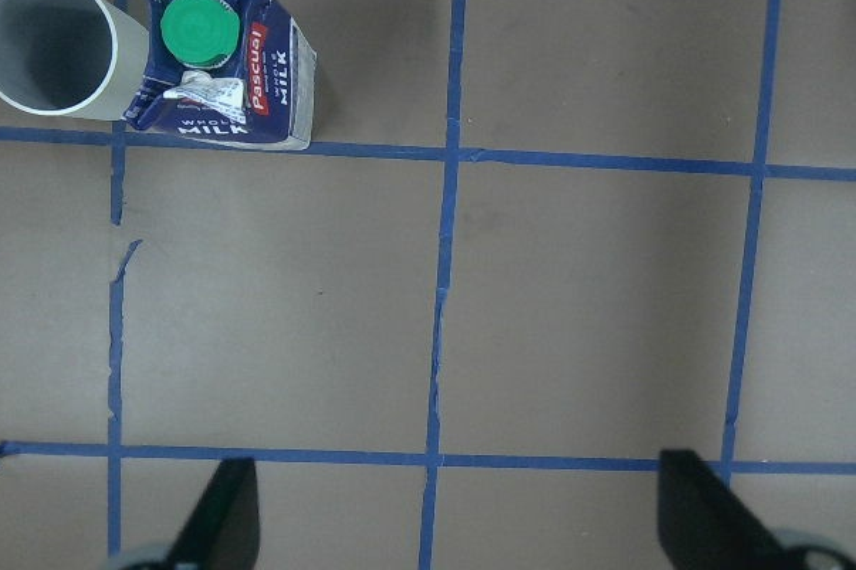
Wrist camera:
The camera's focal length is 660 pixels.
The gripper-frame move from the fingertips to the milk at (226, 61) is 4 inches left, 5 inches up and 6 inches forward.
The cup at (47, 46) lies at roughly 18 inches from the camera.
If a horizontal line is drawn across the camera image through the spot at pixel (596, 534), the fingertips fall above it.
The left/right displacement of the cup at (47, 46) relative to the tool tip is 10 inches left.
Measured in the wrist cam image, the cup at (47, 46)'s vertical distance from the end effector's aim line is 6 inches up.
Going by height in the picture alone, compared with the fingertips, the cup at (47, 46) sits higher.
